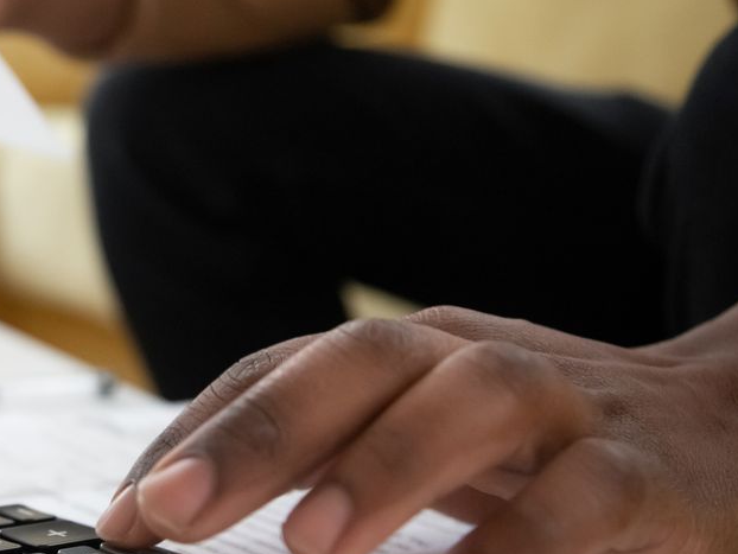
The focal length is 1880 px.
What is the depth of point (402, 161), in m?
0.811
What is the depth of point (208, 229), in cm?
87.7
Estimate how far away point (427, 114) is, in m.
0.811
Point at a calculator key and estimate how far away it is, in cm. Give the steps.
Pixel: (50, 534)
Edges: (0, 534), (97, 534)
Size in pixels = 97 − 0 = 97 px
Real size ≈ 2.4 cm
Distance = focal length × real size ÷ size in pixels = 1880 × 2.4 ÷ 97 = 46.5 cm
